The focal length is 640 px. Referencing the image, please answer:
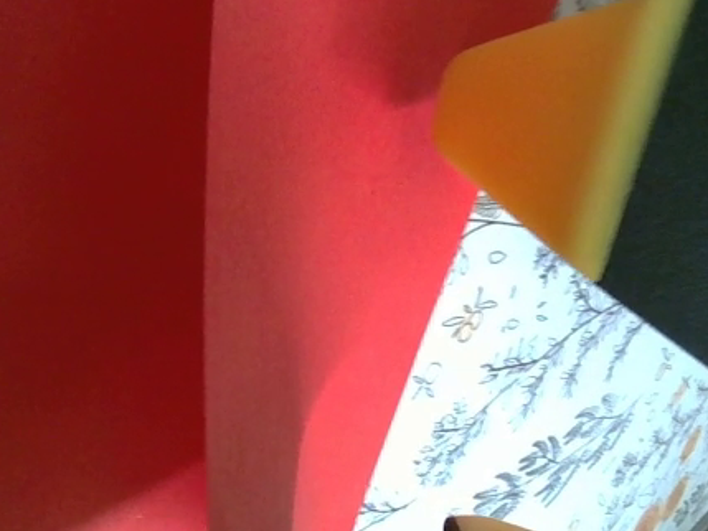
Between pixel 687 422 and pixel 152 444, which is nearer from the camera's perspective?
pixel 152 444

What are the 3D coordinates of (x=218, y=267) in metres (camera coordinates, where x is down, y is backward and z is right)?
(0.000, -0.086, -0.018)

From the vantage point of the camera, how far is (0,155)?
0.240 feet

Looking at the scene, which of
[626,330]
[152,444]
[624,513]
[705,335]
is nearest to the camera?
[705,335]

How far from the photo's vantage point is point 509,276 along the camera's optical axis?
156 millimetres

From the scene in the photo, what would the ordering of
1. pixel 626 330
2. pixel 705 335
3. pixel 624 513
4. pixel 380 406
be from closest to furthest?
pixel 705 335 → pixel 380 406 → pixel 626 330 → pixel 624 513

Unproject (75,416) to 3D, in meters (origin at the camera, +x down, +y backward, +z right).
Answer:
(0.021, -0.088, -0.039)

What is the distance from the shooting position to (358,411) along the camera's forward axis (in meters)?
0.13

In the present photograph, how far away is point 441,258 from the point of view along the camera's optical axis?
5.22 inches

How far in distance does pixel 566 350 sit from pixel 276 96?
13.4 centimetres

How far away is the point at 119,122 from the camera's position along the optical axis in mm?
81

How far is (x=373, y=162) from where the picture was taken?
0.365 feet

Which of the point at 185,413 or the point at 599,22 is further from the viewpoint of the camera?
the point at 185,413

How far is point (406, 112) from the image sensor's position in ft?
0.37

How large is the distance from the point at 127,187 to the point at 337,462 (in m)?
0.07

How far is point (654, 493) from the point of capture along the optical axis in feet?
1.04

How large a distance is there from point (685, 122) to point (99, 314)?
0.08 metres

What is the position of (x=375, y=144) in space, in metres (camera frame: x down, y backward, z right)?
(-0.020, -0.110, 0.004)

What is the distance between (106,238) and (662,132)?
0.229 ft

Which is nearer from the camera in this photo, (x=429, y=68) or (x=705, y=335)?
(x=705, y=335)

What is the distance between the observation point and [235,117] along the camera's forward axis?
88 mm

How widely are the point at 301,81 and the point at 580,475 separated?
197 mm

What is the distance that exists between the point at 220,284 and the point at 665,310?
0.185 ft
